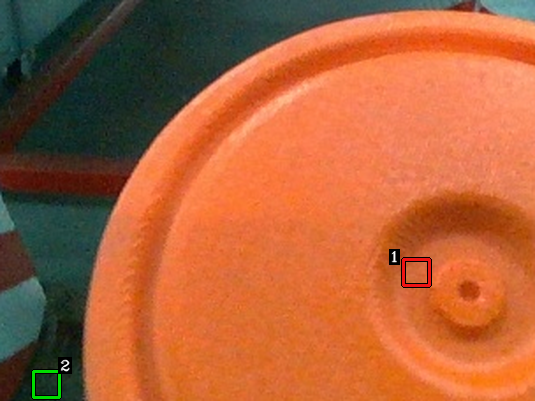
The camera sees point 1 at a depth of 5in.
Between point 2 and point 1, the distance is 28in.
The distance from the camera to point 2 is 30in.
